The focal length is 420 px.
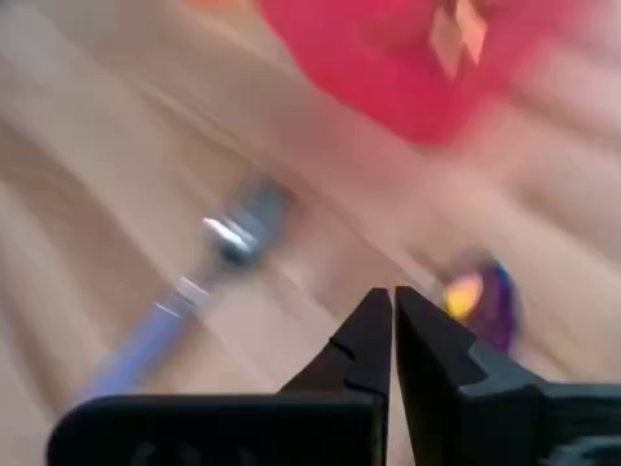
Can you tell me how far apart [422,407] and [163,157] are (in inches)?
9.34

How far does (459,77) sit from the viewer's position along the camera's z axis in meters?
0.217

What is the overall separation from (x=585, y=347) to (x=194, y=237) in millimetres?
192

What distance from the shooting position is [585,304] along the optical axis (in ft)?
0.515

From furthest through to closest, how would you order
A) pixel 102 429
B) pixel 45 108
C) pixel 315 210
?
pixel 45 108
pixel 315 210
pixel 102 429

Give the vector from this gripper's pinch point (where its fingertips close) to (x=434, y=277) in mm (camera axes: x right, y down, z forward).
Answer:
(34, 1, 75)

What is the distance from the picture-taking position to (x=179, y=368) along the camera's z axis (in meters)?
0.208

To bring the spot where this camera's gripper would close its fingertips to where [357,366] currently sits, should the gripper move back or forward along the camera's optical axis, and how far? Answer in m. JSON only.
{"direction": "back", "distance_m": 0.043}

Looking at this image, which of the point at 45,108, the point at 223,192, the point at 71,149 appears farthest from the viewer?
the point at 45,108

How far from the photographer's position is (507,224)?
18.0 cm

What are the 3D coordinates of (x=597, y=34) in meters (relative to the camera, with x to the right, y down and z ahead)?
(0.145, -0.101, 0.199)

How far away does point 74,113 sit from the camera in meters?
0.316

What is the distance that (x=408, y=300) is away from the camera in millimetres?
93

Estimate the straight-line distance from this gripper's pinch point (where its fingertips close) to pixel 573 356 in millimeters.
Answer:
96

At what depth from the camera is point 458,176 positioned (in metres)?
0.196

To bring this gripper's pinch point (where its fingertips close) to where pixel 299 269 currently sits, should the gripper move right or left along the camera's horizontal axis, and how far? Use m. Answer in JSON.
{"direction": "left", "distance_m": 0.026}

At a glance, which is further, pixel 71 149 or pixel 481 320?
pixel 71 149

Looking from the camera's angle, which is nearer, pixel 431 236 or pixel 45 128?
pixel 431 236

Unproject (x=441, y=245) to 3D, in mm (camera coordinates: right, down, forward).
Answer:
(60, 6, 187)

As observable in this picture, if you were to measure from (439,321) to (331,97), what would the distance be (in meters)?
0.187

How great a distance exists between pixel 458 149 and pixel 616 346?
0.109 metres

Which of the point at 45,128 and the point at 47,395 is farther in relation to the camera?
the point at 45,128

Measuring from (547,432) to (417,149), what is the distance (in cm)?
18.8

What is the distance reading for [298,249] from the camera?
0.211 m

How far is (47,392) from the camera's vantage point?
0.752 ft

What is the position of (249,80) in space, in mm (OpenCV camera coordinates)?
(-38, -96, 269)

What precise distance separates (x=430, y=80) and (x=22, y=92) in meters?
0.316
